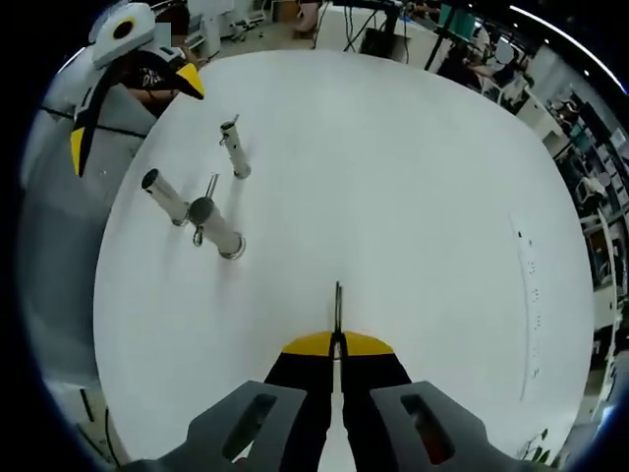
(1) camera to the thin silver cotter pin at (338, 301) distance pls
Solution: 0.161 m
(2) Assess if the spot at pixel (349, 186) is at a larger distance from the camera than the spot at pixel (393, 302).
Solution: yes
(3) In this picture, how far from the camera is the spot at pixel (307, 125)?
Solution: 0.230 m
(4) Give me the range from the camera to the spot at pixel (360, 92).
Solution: 0.274 m
